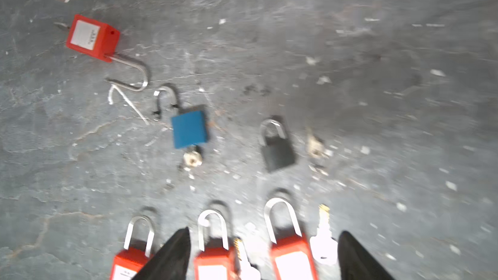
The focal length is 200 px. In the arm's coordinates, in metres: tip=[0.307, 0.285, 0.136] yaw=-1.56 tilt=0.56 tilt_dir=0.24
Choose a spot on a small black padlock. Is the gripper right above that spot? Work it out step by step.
Small black padlock: at (279, 155)
Where the gripper would land: (278, 183)
Offset right in the image ≈ 0.002 m
Offset up in the image ≈ 0.028 m
Image right, in the arm's axes = (cos(yaw), sin(yaw)) = (cos(-1.56), sin(-1.56)) = (0.011, -1.000)
Image up, in the arm's axes = (-sin(yaw), cos(yaw)) = (1.000, 0.011)
Move = offset right · image right + offset up · image up = 0.002 · (0.011, -1.000) + 0.028 · (1.000, 0.011) = (0.028, -0.002) m
Target = tip + move = (0.307, 0.285) + (0.028, -0.002) = (0.335, 0.283) m
Length of the move = √(0.028² + (-0.002)²) = 0.028 m
Lined up (within 0.02 m)? 0.028 ≥ 0.02, so no
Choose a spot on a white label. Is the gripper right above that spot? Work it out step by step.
White label: at (84, 37)
Where the gripper would land: (278, 183)
Offset right in the image ≈ -0.221 m
Offset up in the image ≈ 0.156 m
Image right, in the arm's axes = (cos(yaw), sin(yaw)) = (cos(-1.56), sin(-1.56)) = (0.011, -1.000)
Image up, in the arm's axes = (-sin(yaw), cos(yaw)) = (1.000, 0.011)
Move = offset right · image right + offset up · image up = -0.221 · (0.011, -1.000) + 0.156 · (1.000, 0.011) = (0.154, 0.223) m
Target = tip + move = (0.307, 0.285) + (0.154, 0.223) = (0.461, 0.508) m
Length of the move = √(0.154² + 0.223²) = 0.271 m
Lined up (within 0.02 m)? 0.271 ≥ 0.02, so no
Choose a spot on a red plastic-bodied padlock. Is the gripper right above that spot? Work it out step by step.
Red plastic-bodied padlock: at (290, 254)
Where the gripper would land: (278, 183)
Offset right in the image ≈ 0.012 m
Offset up in the image ≈ -0.059 m
Image right, in the arm's axes = (cos(yaw), sin(yaw)) = (cos(-1.56), sin(-1.56)) = (0.011, -1.000)
Image up, in the arm's axes = (-sin(yaw), cos(yaw)) = (1.000, 0.011)
Move = offset right · image right + offset up · image up = 0.012 · (0.011, -1.000) + (-0.059) · (1.000, 0.011) = (-0.059, -0.013) m
Target = tip + move = (0.307, 0.285) + (-0.059, -0.013) = (0.248, 0.272) m
Length of the move = √((-0.059)² + (-0.013)²) = 0.060 m
Lined up (within 0.02 m)? 0.060 ≥ 0.02, so no
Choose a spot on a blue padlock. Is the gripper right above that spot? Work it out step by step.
Blue padlock: at (188, 124)
Where the gripper would land: (278, 183)
Offset right in the image ≈ -0.096 m
Offset up in the image ≈ 0.060 m
Image right, in the arm's axes = (cos(yaw), sin(yaw)) = (cos(-1.56), sin(-1.56)) = (0.011, -1.000)
Image up, in the arm's axes = (-sin(yaw), cos(yaw)) = (1.000, 0.011)
Move = offset right · image right + offset up · image up = -0.096 · (0.011, -1.000) + 0.060 · (1.000, 0.011) = (0.059, 0.097) m
Target = tip + move = (0.307, 0.285) + (0.059, 0.097) = (0.366, 0.382) m
Length of the move = √(0.059² + 0.097²) = 0.114 m
Lined up (within 0.02 m)? 0.114 ≥ 0.02, so no
